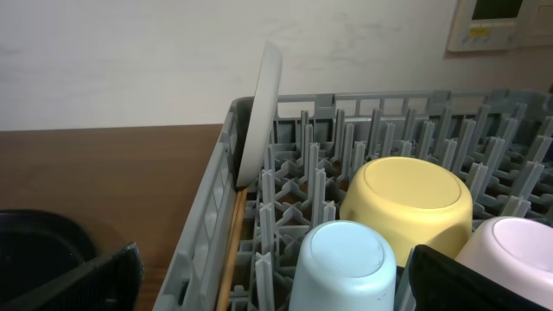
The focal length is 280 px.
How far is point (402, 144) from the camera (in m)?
0.426
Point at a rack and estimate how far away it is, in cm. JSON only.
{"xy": [203, 233], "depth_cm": 22.5}
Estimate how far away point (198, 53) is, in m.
0.554
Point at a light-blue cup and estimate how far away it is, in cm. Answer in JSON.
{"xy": [346, 264], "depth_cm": 16.0}
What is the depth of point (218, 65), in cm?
56.5
